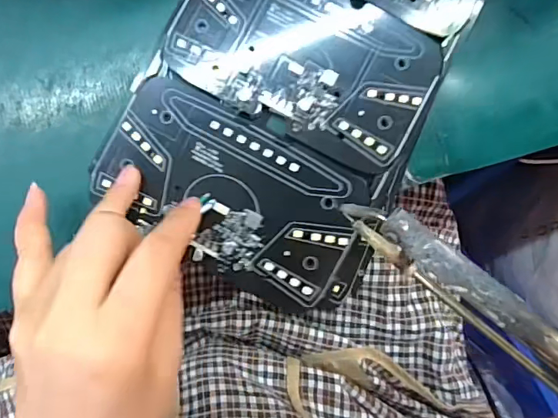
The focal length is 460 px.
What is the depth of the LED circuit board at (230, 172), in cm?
23.3
